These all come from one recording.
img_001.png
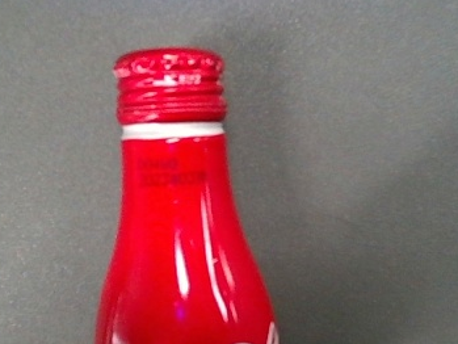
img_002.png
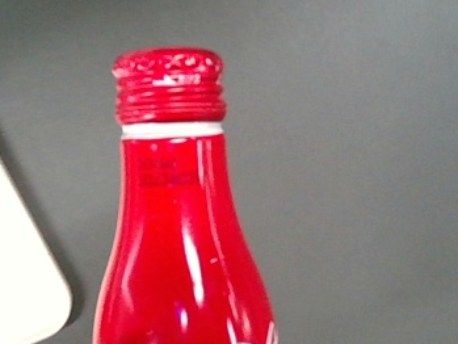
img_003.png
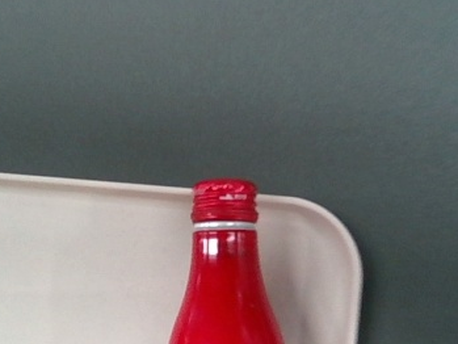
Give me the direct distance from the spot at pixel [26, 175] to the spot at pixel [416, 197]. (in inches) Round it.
8
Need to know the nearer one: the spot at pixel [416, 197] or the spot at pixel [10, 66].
spot at pixel [416, 197]
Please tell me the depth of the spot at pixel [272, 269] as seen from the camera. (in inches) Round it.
10
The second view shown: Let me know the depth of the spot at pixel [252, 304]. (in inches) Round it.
5
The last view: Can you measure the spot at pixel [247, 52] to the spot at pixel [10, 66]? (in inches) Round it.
5
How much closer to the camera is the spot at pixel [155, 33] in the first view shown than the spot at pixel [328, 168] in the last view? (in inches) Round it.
4
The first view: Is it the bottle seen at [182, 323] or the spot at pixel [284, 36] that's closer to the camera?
bottle seen at [182, 323]
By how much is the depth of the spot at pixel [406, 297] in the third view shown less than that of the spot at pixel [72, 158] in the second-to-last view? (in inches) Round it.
7
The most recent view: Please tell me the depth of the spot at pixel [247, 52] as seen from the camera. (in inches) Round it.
11
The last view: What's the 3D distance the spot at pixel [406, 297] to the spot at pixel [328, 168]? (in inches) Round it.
3
